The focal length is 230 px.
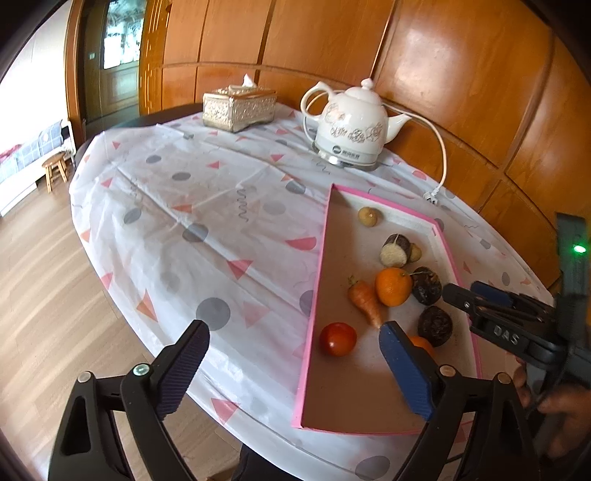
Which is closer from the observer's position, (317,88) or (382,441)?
(382,441)

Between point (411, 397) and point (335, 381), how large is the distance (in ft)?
0.348

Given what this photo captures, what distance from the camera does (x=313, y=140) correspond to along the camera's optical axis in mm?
486

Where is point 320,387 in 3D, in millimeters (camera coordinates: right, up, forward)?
(21, -102, 157)

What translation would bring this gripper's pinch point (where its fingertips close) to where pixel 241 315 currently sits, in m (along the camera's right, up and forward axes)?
(-0.045, -0.015, 0.058)

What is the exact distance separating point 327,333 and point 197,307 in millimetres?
114

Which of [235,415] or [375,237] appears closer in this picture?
[235,415]

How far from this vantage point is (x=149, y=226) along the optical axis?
23.0 centimetres

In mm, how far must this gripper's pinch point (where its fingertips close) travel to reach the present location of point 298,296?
82

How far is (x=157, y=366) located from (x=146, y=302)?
0.521ft

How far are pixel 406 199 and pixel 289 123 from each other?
0.395 metres

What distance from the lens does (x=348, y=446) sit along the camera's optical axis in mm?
134

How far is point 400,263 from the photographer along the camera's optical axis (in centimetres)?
24.6

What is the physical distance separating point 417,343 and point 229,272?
0.184 m

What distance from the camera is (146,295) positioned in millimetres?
193

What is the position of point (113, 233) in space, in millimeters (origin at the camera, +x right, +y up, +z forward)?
(-231, 31, 222)

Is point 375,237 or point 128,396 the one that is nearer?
point 128,396

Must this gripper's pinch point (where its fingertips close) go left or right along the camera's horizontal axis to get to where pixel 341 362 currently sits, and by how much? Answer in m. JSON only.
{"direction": "right", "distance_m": 0.040}

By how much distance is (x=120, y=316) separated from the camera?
628 millimetres

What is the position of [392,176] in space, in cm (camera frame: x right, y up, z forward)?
(22.7, 18.6, 46.3)

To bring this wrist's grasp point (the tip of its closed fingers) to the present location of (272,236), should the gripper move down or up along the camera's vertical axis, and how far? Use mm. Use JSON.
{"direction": "up", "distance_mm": 59}

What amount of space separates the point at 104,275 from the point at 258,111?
1.644 feet

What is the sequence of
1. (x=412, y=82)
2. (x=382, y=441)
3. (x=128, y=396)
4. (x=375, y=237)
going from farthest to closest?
(x=412, y=82), (x=375, y=237), (x=382, y=441), (x=128, y=396)

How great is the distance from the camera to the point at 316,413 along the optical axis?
0.143 m

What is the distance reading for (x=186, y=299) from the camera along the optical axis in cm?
18.8

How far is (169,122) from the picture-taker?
1.603 ft

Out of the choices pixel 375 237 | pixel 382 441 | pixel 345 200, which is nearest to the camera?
pixel 382 441
